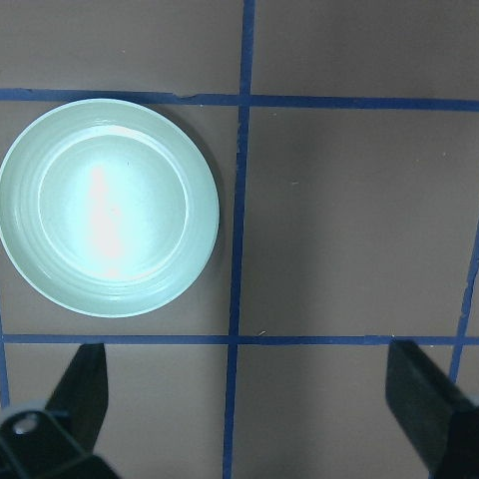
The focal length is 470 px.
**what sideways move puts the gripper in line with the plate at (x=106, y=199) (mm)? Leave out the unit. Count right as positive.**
-115

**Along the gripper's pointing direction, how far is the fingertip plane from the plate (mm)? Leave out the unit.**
274

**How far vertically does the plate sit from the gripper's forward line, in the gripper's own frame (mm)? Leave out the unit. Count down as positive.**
-18

